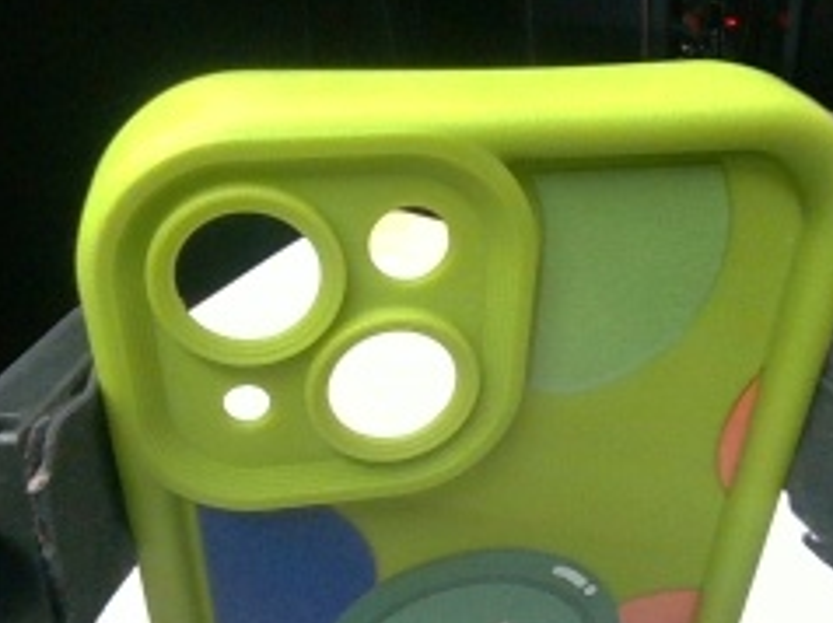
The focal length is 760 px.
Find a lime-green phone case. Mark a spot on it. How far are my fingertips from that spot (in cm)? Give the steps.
Where the fingertips would meet: pixel (447, 333), depth ≈ 11.2 cm
Lime-green phone case: pixel (453, 456), depth ≈ 7.7 cm
Ahead = object depth − fingertip depth = 7.7 − 11.2 = -3.5 cm
Right of the fingertips ≈ -0.2 cm
Down from the fingertips ≈ 1.1 cm
Total distance = √(ahead² + right² + down²) = √((-3.5)² + (-0.2)² + 1.1²) = 3.7 cm
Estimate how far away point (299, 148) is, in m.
0.064
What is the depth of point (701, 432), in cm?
8.2
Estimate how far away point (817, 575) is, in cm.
31.3
